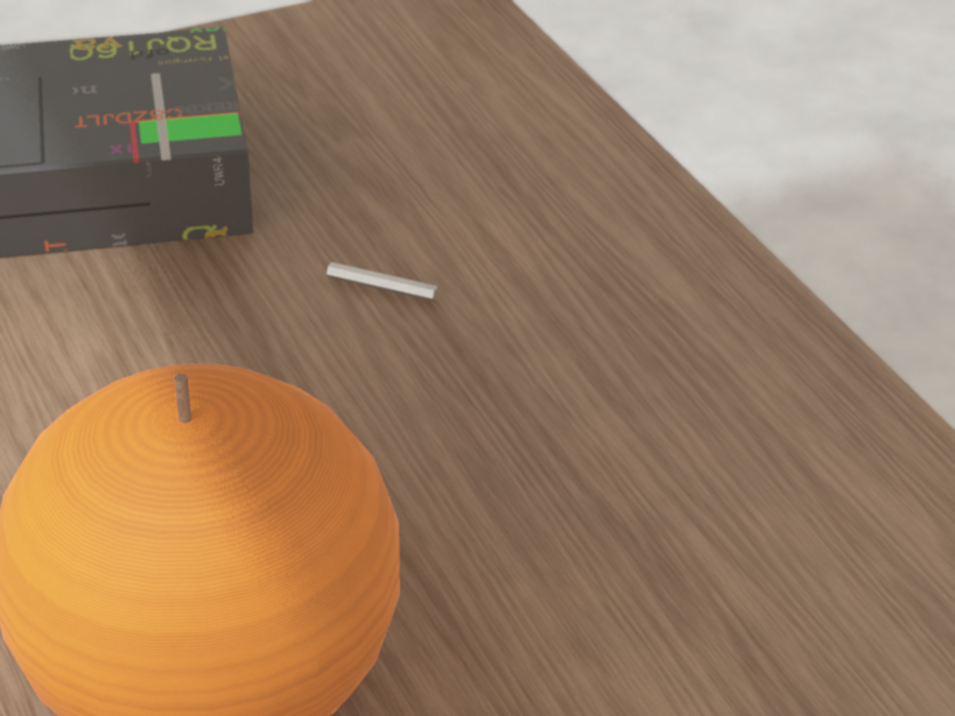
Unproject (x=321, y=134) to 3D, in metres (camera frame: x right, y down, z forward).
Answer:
(-0.047, -0.068, 0.604)

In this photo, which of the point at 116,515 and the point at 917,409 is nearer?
the point at 116,515

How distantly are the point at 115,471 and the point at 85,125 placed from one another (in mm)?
205

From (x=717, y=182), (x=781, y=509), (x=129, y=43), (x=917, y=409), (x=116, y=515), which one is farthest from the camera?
(x=717, y=182)

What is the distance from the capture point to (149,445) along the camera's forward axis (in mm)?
375

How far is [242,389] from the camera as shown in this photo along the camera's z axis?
1.280ft

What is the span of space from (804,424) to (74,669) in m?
0.207

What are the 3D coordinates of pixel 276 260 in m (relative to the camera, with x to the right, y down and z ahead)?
(-0.056, -0.027, 0.552)

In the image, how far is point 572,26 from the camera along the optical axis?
49.13 inches

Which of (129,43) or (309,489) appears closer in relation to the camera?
(309,489)

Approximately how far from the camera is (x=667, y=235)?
0.564 metres

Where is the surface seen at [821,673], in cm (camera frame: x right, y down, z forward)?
(7.5, 6.9, 43.2)

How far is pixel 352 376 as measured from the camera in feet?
1.679

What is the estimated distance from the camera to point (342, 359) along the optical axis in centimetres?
51.7

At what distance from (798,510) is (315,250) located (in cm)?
16.1

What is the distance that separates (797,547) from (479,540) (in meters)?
0.074

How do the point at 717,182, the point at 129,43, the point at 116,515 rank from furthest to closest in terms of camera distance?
the point at 717,182
the point at 129,43
the point at 116,515

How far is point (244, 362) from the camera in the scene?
51.6cm

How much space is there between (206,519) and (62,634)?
3.5cm

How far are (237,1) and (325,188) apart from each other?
0.717 meters

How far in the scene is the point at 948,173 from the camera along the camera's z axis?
1.119 meters

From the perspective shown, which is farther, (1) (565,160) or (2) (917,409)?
(1) (565,160)

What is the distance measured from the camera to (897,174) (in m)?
1.117
